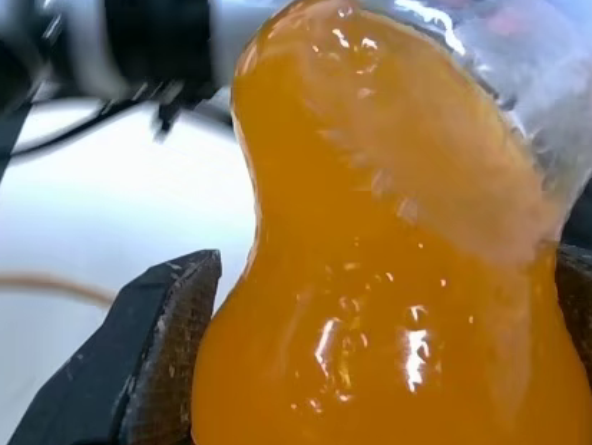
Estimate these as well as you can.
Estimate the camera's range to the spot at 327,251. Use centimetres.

It's roughly 7.6 centimetres from the lens.

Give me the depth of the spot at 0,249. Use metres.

Its depth is about 0.325 metres.

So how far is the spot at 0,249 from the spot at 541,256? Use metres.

About 0.320 metres apart.

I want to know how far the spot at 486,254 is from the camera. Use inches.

Somewhere near 2.9 inches.

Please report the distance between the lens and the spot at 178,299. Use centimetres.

8.0 centimetres from the camera.

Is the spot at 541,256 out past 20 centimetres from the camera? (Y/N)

N

